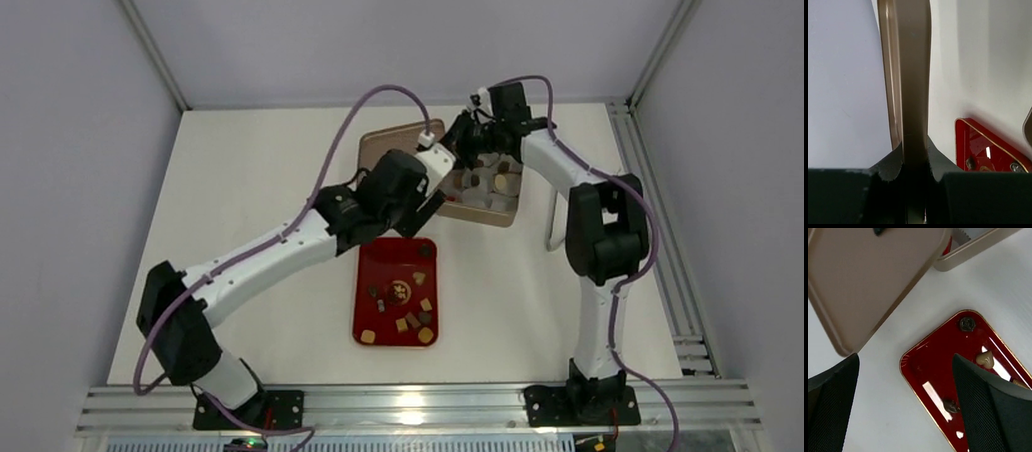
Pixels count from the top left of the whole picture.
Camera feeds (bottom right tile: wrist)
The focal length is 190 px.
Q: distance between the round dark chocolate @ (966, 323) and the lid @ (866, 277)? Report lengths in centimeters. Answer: 17.5 cm
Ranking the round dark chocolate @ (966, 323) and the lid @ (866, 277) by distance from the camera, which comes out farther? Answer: The round dark chocolate
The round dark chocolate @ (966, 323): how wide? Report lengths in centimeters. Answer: 2.4 cm
